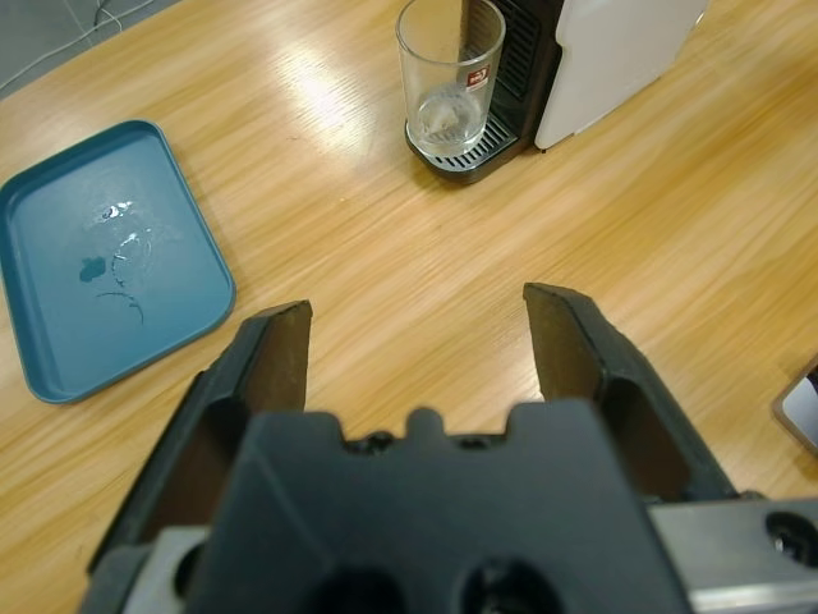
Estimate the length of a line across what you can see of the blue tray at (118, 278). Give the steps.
Actual size: about 17.0 cm
Edge pixels: (7, 305), (198, 213)
Apparent size = sqrt((198 - 7)^2 + (305 - 213)^2) = 212 px
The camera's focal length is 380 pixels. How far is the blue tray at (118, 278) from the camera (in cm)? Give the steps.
Depth = focal length * actual size / apparent size = 380 * 17.0 / 212 = 30.5 cm
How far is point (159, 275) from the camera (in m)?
0.32
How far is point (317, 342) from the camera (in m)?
0.30
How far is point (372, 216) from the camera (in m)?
0.33
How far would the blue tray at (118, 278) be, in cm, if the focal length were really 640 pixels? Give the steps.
Depth = focal length * actual size / apparent size = 640 * 17.0 / 212 = 51.3 cm
